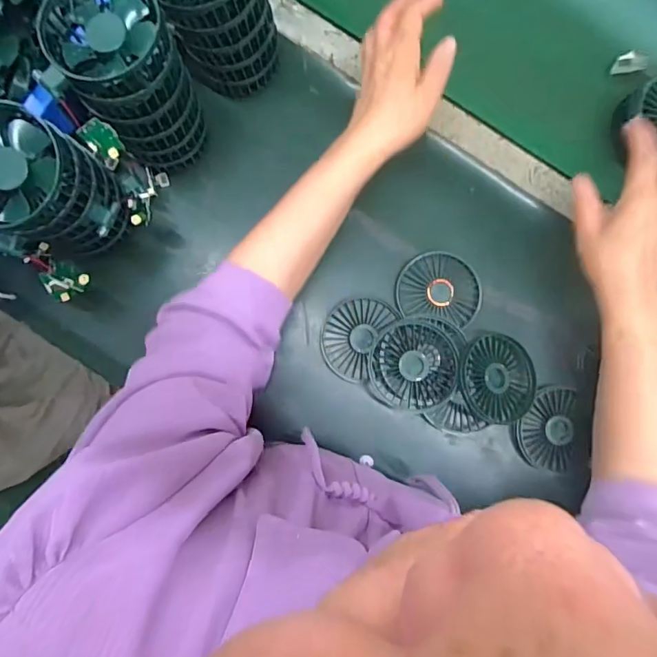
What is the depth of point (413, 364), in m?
0.468
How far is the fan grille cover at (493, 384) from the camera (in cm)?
48.0
